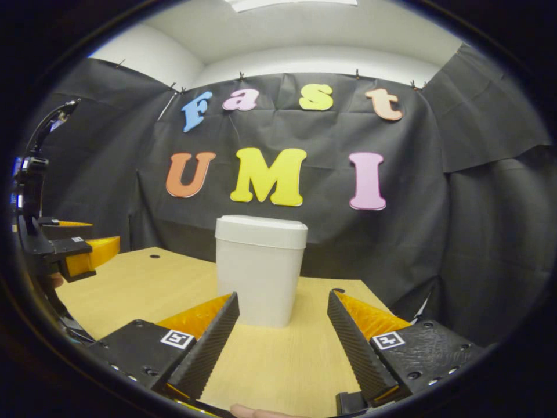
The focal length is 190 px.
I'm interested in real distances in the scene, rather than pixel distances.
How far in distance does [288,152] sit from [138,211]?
993 millimetres

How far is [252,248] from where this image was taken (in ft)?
1.185

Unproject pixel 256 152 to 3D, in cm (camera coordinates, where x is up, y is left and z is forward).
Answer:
(31.2, 10.7, 87.1)

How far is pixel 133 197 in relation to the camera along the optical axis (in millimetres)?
915

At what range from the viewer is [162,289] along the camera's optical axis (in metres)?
0.458

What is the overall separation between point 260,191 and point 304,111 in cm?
53.8

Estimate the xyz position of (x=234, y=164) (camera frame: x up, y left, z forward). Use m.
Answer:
(0.252, 0.222, 0.894)

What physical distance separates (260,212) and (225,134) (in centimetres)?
52.4

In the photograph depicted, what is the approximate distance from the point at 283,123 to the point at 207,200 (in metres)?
0.586

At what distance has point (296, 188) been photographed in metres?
0.819

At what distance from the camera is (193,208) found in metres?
0.893

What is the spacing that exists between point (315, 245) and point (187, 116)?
3.842ft

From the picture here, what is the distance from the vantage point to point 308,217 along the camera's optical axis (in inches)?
31.27

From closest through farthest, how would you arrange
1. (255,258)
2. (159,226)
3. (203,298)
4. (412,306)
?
(255,258) → (203,298) → (412,306) → (159,226)

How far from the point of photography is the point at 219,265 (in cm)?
37.4

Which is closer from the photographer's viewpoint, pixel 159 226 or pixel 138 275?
pixel 138 275

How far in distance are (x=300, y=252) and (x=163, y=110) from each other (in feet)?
4.664

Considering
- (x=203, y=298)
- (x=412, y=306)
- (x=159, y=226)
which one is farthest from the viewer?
(x=159, y=226)

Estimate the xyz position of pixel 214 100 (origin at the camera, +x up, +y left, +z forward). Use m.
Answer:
(0.794, 0.418, 0.965)

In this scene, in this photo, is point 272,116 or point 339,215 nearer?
point 339,215

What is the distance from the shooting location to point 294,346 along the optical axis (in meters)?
0.296

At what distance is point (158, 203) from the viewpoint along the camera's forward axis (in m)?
0.921
